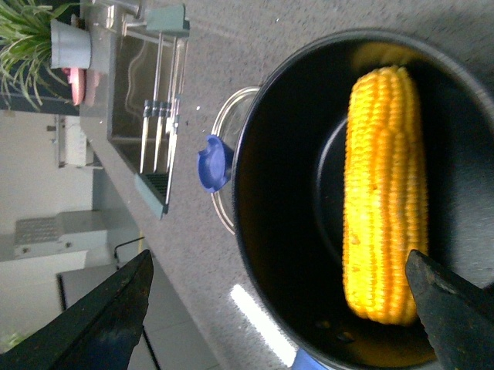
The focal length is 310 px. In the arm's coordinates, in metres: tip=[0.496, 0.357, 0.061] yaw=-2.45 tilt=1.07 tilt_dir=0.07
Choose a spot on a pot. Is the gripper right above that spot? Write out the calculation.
Pot: pixel (289, 159)
Where the gripper would land: (460, 231)
Offset right in the image ≈ -0.102 m
Offset up in the image ≈ 0.047 m
Image right, in the arm's axes = (cos(yaw), sin(yaw)) = (cos(-2.45), sin(-2.45)) = (-0.770, -0.638)
Image up, in the arm's axes = (-sin(yaw), cos(yaw)) = (0.638, -0.770)
Move = offset right · image right + offset up · image up = -0.102 · (-0.770, -0.638) + 0.047 · (0.638, -0.770) = (0.109, 0.029) m
Target = tip + move = (0.496, 0.357) + (0.109, 0.029) = (0.605, 0.386) m
Distance to move = √(0.109² + 0.029²) = 0.113 m
Lined up (within 0.02 m)? 0.113 ≥ 0.02, so no
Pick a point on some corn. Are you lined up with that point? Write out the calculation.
Corn: pixel (384, 212)
Where the gripper would land: (460, 231)
Offset right in the image ≈ -0.019 m
Offset up in the image ≈ 0.011 m
Image right, in the arm's axes = (cos(yaw), sin(yaw)) = (cos(-2.45), sin(-2.45)) = (-0.770, -0.638)
Image up, in the arm's axes = (-sin(yaw), cos(yaw)) = (0.638, -0.770)
Move = offset right · image right + offset up · image up = -0.019 · (-0.770, -0.638) + 0.011 · (0.638, -0.770) = (0.022, 0.004) m
Target = tip + move = (0.496, 0.357) + (0.022, 0.004) = (0.518, 0.361) m
Distance to move = √(0.022² + 0.004²) = 0.022 m
Lined up (within 0.02 m)? 0.022 ≥ 0.02, so no
